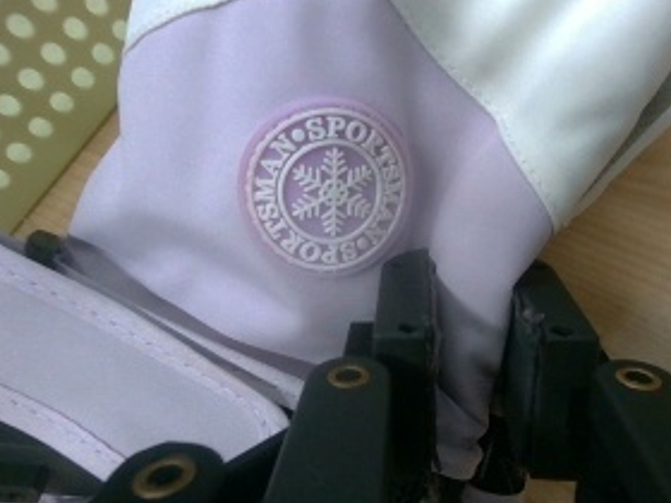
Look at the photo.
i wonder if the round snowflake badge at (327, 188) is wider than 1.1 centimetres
Yes
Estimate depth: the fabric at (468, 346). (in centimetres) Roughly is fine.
About 9 centimetres
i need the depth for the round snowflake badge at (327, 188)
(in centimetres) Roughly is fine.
About 9 centimetres
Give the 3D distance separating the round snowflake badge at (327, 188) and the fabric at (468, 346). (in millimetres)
About 37 millimetres
